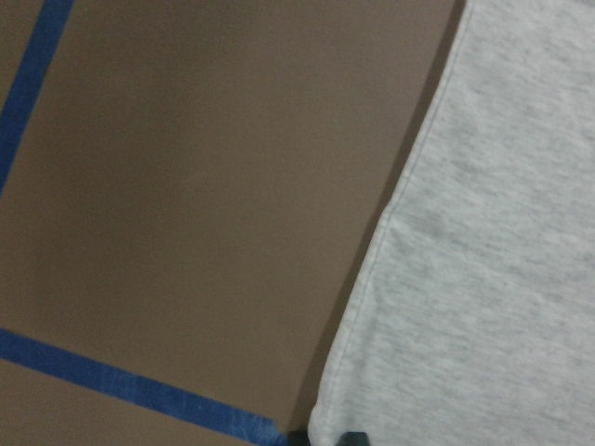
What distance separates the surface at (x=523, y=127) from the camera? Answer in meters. The camera is 0.160 m from the surface at (x=523, y=127).
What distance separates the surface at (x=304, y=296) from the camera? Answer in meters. The camera is 0.153 m from the surface at (x=304, y=296).
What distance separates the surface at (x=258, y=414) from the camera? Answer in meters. The camera is 0.153 m from the surface at (x=258, y=414).
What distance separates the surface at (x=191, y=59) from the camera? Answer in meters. The camera is 0.155 m from the surface at (x=191, y=59).
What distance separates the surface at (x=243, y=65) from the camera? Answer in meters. The camera is 0.155 m from the surface at (x=243, y=65).
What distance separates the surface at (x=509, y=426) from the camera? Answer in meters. The camera is 0.160 m from the surface at (x=509, y=426).
